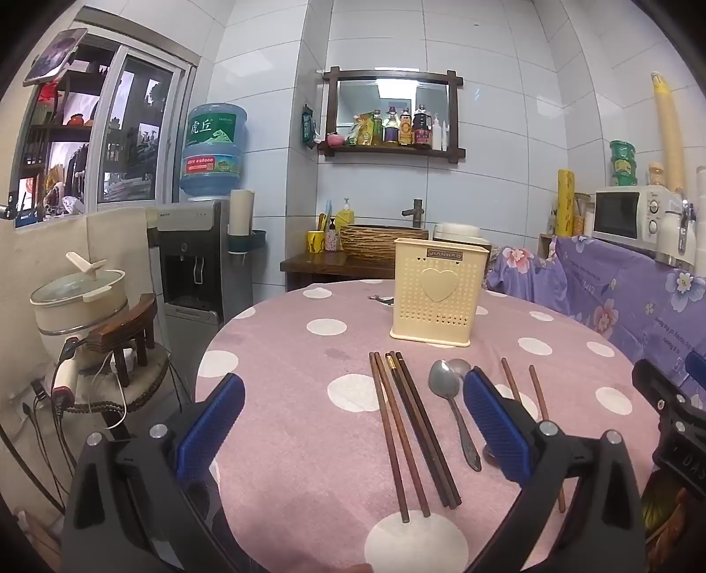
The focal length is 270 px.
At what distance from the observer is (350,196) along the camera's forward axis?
4.586ft

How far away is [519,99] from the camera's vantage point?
41.04 inches

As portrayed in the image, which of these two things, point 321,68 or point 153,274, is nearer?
point 153,274

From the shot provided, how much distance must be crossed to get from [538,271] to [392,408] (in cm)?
95.1

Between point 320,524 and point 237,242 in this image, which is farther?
point 237,242

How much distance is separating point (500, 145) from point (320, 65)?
1104 mm

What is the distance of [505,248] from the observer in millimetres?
982

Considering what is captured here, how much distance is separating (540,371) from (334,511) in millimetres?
343

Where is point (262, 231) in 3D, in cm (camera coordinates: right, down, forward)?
(-38.7, -27.6, 107.9)

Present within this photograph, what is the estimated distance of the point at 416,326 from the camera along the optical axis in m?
0.42

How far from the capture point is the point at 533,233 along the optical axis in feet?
4.18

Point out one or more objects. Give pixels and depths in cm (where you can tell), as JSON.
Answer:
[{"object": "pink dotted tablecloth", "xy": [287, 366], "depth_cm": 34.0}, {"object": "cream perforated utensil holder", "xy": [435, 293], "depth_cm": 39.5}, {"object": "tap", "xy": [418, 213], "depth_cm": 128.5}, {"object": "water dispenser", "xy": [194, 265]}, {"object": "wooden stool", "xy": [118, 331]}]

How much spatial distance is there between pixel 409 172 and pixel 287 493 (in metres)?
1.45

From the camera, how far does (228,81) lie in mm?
914

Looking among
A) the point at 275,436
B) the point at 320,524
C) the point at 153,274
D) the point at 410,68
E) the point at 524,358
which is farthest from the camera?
the point at 410,68

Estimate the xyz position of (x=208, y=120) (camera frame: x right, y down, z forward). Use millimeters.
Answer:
(-553, -666, 755)

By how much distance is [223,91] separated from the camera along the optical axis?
93.2 centimetres

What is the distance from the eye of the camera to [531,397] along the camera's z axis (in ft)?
0.87
